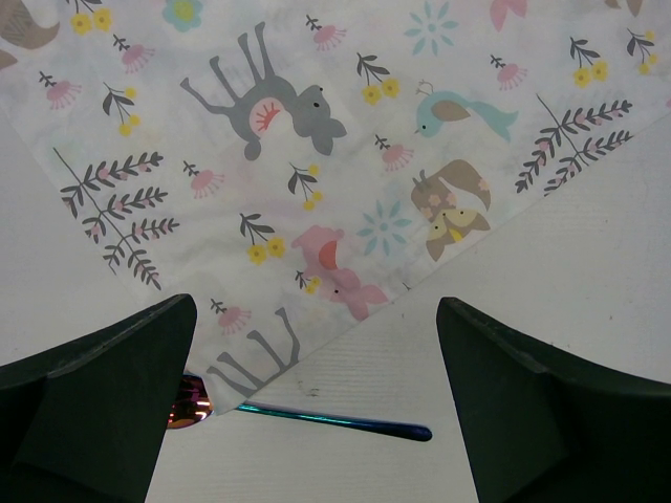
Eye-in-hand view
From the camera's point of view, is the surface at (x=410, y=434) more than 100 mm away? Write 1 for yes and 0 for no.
1
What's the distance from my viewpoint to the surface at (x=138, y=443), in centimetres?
approx. 10.7 cm
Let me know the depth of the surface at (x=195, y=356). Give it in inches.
approx. 11.3 in
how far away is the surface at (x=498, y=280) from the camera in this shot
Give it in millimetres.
approx. 303 mm
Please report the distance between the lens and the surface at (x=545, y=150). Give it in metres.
approx. 0.303 m
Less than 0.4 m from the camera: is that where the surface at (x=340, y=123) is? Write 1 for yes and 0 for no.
1
